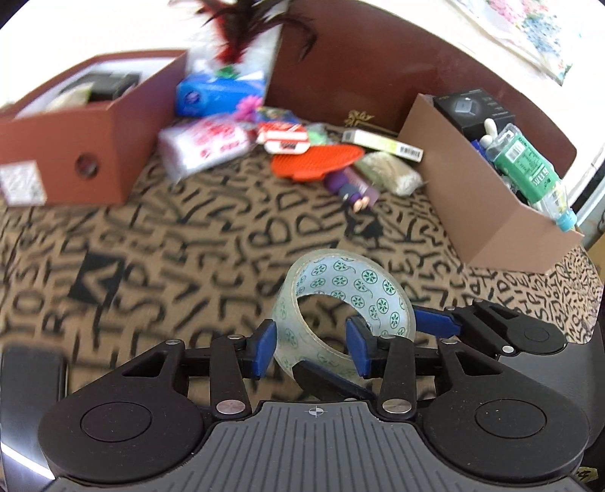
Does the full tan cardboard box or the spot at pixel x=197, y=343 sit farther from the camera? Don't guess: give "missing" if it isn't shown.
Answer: the full tan cardboard box
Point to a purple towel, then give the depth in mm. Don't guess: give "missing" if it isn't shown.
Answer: missing
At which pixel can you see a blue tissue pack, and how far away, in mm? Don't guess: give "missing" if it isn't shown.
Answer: x=215, y=90, 348 millimeters
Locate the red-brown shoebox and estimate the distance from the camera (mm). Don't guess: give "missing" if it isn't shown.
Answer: x=94, y=151, 176 millimeters
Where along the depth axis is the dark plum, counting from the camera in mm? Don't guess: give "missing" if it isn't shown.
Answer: missing
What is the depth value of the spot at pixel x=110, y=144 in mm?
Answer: ~176 millimeters
